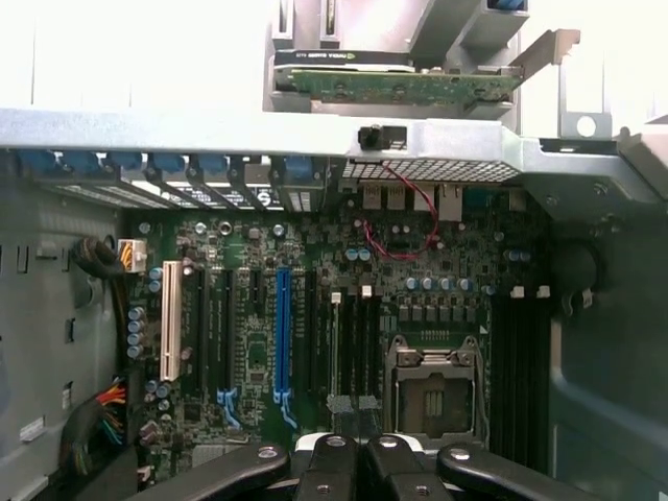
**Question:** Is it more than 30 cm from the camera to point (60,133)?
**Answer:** no

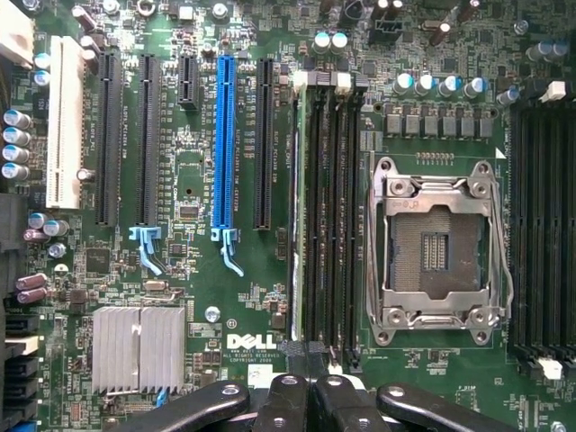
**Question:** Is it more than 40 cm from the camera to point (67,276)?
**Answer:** no

